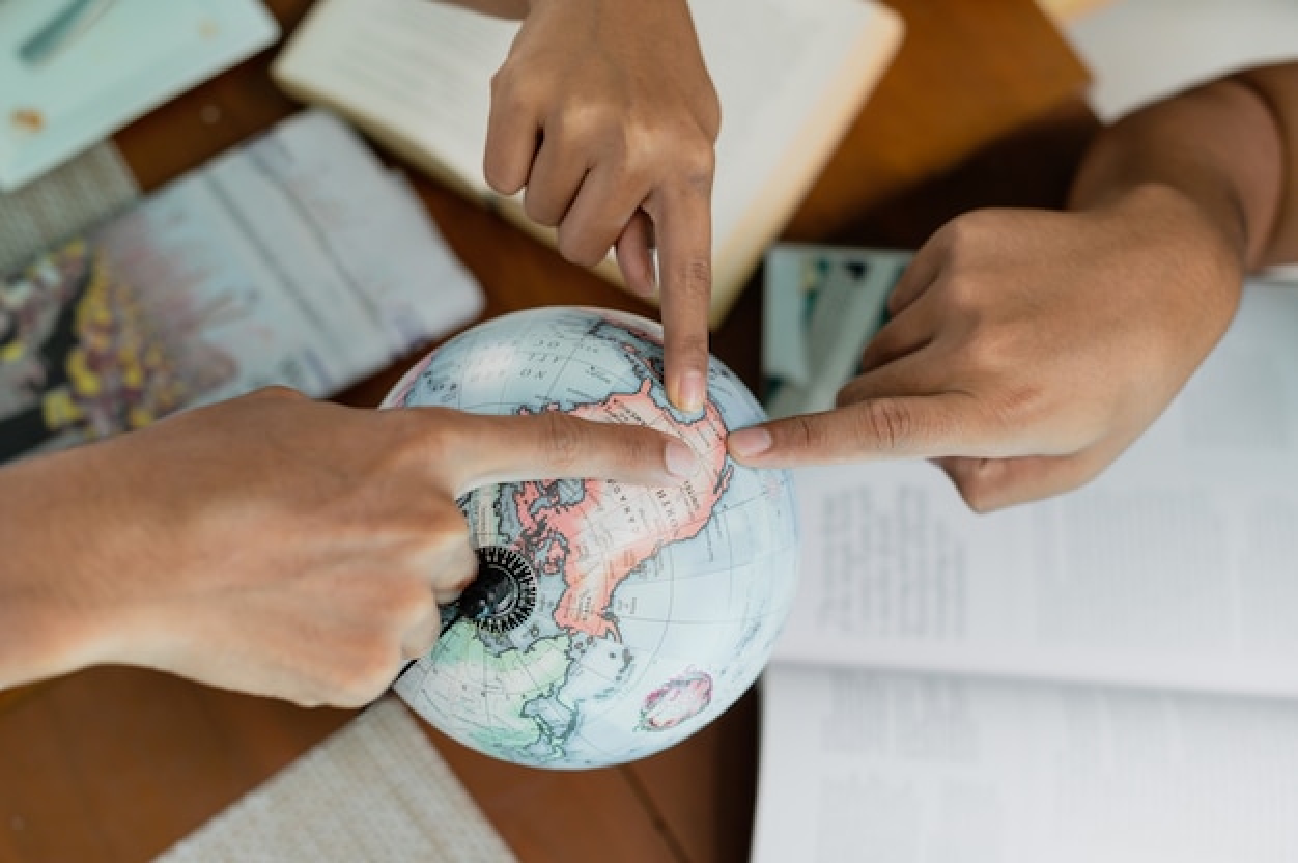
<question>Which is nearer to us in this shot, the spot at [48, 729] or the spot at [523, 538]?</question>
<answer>the spot at [523, 538]</answer>
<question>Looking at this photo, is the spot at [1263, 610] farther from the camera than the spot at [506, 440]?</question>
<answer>yep</answer>
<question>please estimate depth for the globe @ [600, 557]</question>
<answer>roughly 50.0 cm</answer>
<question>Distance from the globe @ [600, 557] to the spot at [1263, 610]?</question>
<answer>roughly 31.3 cm</answer>
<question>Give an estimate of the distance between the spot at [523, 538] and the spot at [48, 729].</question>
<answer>roughly 24.9 cm</answer>
